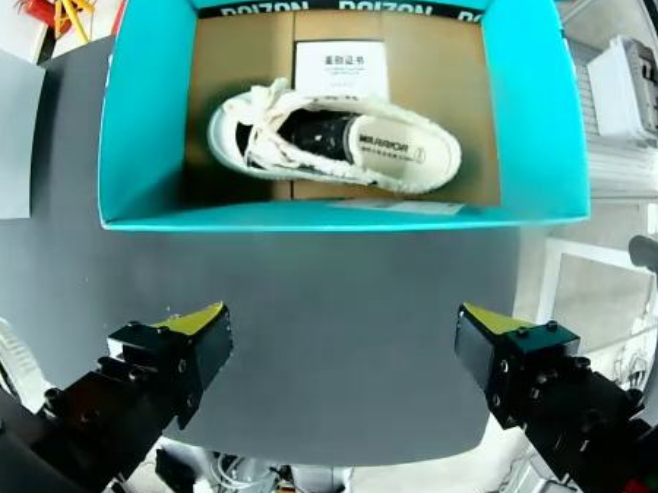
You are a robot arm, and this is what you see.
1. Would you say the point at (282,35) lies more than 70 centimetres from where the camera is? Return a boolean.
False
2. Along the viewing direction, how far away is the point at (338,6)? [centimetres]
Roughly 29.2 centimetres.
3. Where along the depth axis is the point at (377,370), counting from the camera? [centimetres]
Roughly 37.5 centimetres.
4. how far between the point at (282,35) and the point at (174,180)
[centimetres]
Roughly 22.1 centimetres.
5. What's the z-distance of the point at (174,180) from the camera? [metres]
Roughly 0.324 metres.
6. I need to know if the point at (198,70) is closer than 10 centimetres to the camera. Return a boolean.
False
